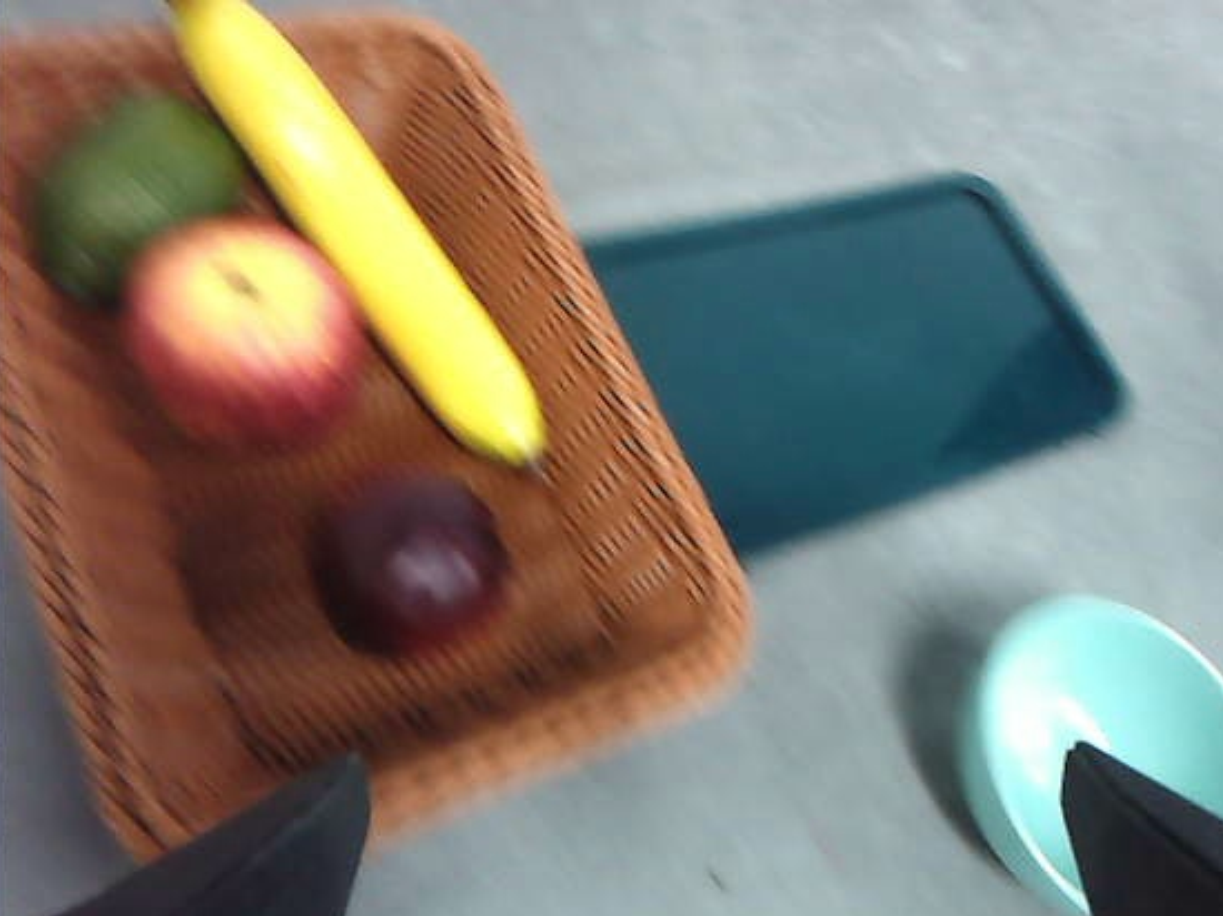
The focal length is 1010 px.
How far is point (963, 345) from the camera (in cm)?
50.9
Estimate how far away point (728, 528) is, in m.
0.422
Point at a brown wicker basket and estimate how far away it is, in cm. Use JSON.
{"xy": [661, 536], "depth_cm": 35.8}
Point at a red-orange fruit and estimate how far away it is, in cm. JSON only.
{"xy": [239, 332], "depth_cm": 31.2}
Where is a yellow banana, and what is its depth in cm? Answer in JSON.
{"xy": [359, 223], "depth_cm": 36.4}
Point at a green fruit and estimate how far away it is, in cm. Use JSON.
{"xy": [132, 183], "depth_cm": 33.8}
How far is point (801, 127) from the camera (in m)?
0.542
